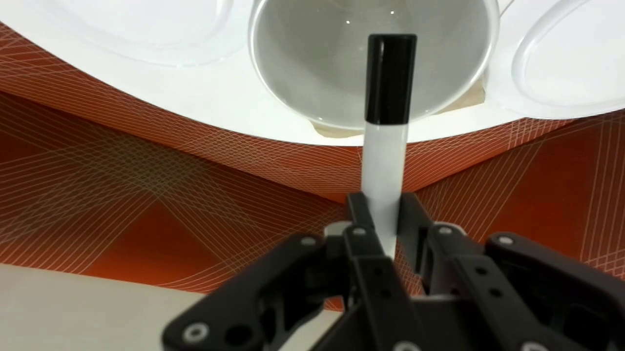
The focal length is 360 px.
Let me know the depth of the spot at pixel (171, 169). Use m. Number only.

0.938

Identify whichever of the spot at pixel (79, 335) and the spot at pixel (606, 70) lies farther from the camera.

spot at pixel (79, 335)

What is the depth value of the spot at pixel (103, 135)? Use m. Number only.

0.869

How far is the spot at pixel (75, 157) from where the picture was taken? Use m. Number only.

0.827

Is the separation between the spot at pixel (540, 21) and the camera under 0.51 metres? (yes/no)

Yes

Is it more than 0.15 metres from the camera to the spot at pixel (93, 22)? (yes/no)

Yes

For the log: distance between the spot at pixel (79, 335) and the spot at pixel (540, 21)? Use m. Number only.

1.082

